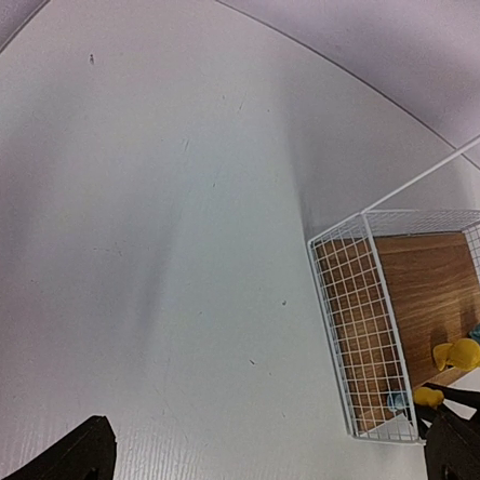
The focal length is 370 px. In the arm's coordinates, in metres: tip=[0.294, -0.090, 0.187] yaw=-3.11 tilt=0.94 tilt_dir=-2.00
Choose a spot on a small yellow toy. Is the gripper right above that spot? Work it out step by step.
Small yellow toy: at (463, 354)
Spot straight below the gripper: (139, 404)
Gap right in the picture ≈ 0.318 m
Gap up in the picture ≈ 0.040 m
Picture right, in the arm's axes = (cos(yaw), sin(yaw)) = (cos(-3.11), sin(-3.11)) = (-1.000, -0.032)
Picture up, in the arm's axes = (-sin(yaw), cos(yaw)) = (0.032, -1.000)
Move = gap right × picture right + gap up × picture up = 0.318 × (-1.000, -0.032) + 0.040 × (0.032, -1.000) = (-0.317, -0.050) m
New position = tip + move = (0.294, -0.090) + (-0.317, -0.050) = (-0.023, -0.140) m
Length of the move = √((-0.317)² + (-0.050)²) = 0.321 m
Lined up (within 0.02 m)? 0.321 ≥ 0.02, so no
